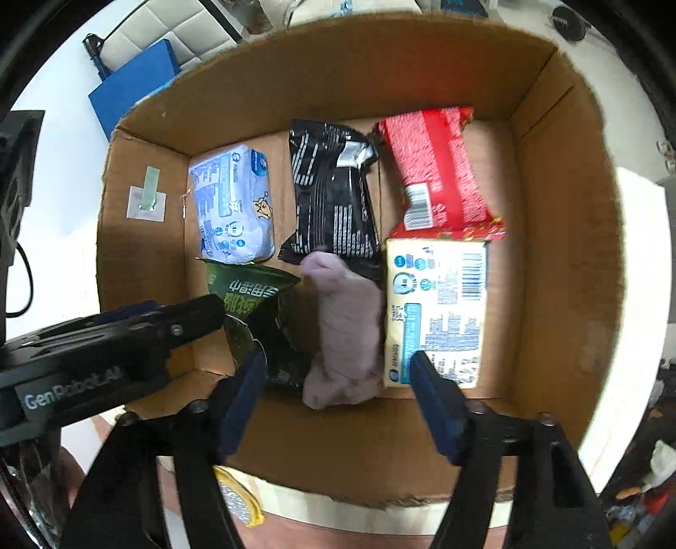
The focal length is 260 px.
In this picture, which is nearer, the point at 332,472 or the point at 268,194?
the point at 332,472

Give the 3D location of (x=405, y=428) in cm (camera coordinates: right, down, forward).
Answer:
(4.7, 10.2, 15.9)

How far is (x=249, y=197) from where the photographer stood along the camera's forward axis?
0.171m

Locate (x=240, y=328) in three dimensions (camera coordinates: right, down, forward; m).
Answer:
(-0.061, 0.028, 0.154)

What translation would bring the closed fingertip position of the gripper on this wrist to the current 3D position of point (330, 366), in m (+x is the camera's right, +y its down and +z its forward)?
(-0.006, 0.015, 0.031)

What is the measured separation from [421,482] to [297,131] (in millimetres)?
235

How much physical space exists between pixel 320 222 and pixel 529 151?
0.167 m

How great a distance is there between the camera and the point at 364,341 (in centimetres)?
15.0

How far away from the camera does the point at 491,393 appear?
174 millimetres

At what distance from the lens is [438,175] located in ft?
0.461

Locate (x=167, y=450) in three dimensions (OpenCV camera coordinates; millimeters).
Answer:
(-58, 57, 61)

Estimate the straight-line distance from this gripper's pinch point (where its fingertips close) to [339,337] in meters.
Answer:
0.025

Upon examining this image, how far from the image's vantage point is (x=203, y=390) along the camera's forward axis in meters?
0.199

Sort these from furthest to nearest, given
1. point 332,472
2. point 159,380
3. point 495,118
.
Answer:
point 495,118, point 332,472, point 159,380

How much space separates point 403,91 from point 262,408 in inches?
10.13

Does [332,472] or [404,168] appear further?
[404,168]

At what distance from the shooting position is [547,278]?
0.136 meters

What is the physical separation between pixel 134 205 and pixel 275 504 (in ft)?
1.217

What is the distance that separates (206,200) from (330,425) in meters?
0.187

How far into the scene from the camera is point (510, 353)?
169 mm

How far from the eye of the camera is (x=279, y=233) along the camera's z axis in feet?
0.663

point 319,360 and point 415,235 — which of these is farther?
point 319,360

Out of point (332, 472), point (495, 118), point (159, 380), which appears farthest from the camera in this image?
point (495, 118)

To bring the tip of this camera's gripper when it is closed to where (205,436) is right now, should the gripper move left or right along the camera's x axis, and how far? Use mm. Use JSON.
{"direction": "left", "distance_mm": 42}

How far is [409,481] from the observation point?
107 mm

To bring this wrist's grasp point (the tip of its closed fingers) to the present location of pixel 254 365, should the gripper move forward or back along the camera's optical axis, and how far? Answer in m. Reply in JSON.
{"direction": "back", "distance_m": 0.025}

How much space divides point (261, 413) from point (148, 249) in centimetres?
17.2
